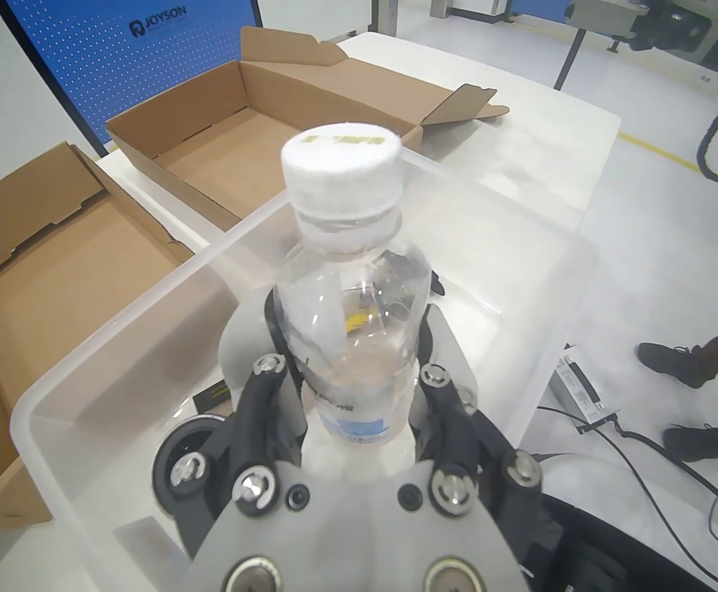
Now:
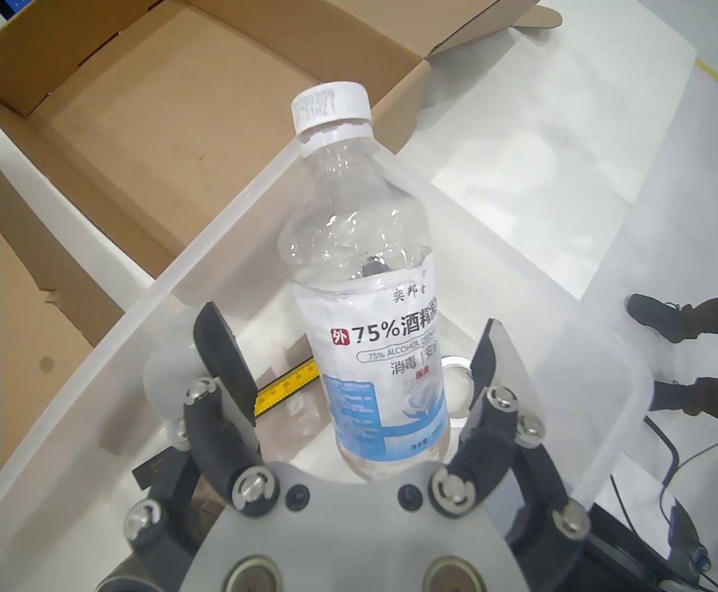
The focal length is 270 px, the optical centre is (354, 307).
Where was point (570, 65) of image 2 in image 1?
[520, 136]
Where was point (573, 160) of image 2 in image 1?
[531, 188]
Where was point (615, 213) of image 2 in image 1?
[572, 217]
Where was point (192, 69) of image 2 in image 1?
[265, 146]
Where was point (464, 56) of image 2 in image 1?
[444, 136]
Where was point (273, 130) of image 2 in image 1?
hidden
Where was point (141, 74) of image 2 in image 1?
[230, 148]
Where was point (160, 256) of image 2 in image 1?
hidden
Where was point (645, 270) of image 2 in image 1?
[646, 321]
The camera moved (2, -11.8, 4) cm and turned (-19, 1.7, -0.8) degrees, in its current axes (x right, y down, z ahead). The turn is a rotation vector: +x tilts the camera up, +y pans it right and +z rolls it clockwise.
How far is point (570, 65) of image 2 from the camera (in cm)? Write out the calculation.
Match in image 1: (520, 136)
Lens distortion: too large to triangulate
Depth ~ 25.8 cm
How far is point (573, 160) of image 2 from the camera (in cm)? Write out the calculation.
Match in image 1: (531, 188)
Lens distortion: too large to triangulate
Depth ~ 23.8 cm
